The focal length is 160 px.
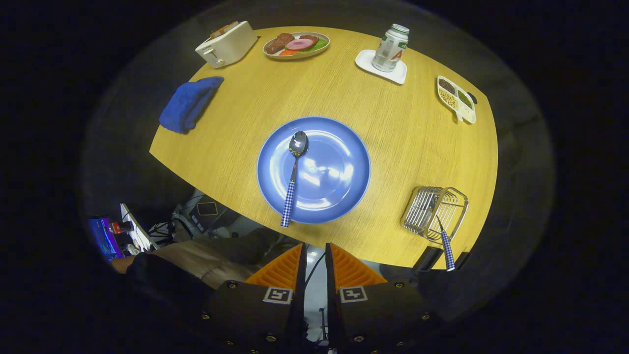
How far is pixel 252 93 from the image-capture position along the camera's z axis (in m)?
0.31

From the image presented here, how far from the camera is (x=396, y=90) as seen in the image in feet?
0.98

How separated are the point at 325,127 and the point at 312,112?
0.184 ft

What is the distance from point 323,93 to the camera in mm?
306

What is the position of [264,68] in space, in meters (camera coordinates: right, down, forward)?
(-0.147, -0.362, 0.313)

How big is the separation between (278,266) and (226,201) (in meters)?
0.27

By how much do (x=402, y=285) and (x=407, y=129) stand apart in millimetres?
344

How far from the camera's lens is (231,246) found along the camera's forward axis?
380mm

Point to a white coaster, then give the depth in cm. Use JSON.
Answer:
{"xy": [393, 75], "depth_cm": 29.1}

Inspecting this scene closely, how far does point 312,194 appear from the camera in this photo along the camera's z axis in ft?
0.97

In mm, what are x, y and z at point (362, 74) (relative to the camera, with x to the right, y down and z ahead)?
(111, -314, 303)

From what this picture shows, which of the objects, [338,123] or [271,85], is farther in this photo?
[271,85]

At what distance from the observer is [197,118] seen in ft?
1.05

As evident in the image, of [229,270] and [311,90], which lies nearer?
[229,270]

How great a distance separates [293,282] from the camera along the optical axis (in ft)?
0.27

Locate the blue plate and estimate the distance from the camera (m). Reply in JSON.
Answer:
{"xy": [344, 147], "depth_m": 0.293}

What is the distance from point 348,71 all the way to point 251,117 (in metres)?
0.28

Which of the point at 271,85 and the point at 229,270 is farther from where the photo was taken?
the point at 271,85

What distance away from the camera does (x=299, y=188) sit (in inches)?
11.71

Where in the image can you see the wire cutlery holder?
[433, 211]

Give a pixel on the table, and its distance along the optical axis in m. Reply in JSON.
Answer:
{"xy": [236, 128], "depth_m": 0.313}
